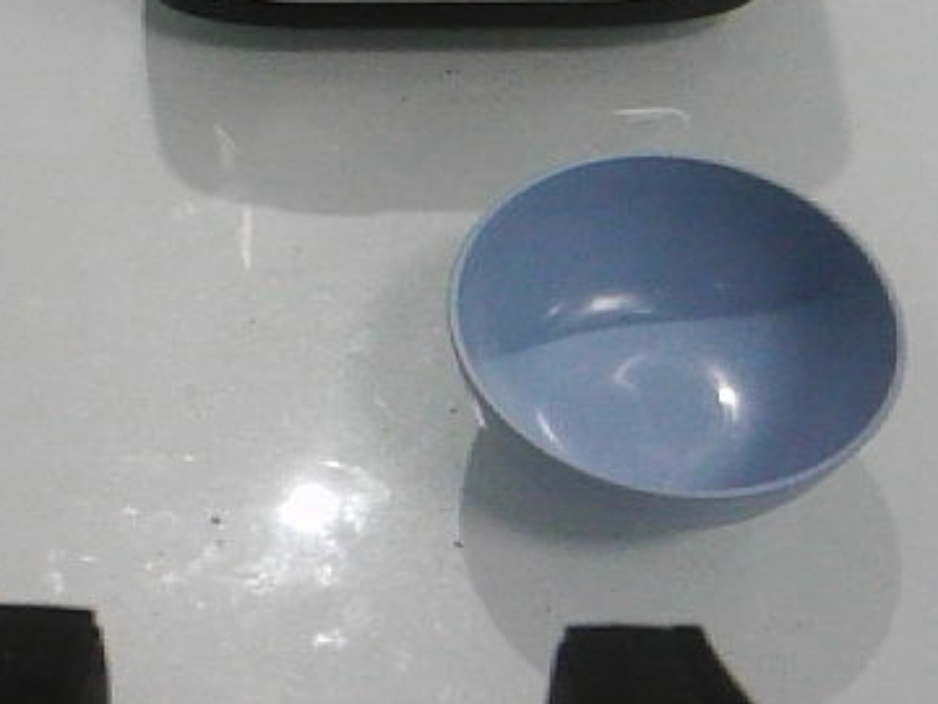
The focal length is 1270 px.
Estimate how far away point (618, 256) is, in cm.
44.1
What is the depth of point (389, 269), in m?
0.473
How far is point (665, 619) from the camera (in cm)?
38.8
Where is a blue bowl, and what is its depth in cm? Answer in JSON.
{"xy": [665, 322], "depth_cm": 44.3}
